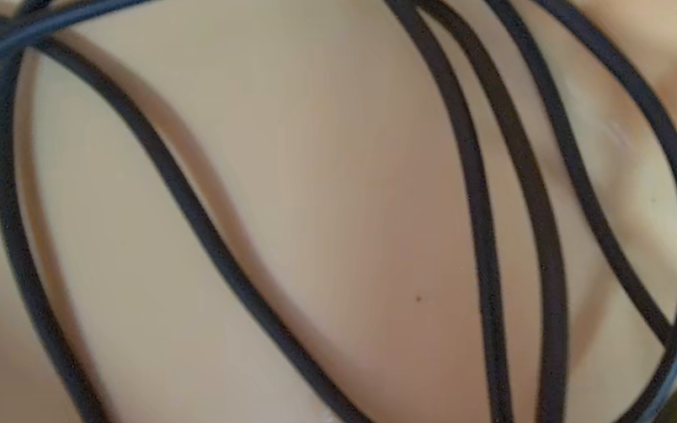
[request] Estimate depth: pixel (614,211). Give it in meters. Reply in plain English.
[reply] The depth of pixel (614,211) is 0.091 meters.
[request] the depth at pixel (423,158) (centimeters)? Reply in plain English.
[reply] Seen from the camera, pixel (423,158) lies at a depth of 9.9 centimeters.
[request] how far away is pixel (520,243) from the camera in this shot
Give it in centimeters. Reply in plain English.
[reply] The range from the camera to pixel (520,243) is 9.5 centimeters.
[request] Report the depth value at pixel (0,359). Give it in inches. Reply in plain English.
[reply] The distance from the camera to pixel (0,359) is 4.6 inches.
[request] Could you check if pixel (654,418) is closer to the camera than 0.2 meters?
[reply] yes
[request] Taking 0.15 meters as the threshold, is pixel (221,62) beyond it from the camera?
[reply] no
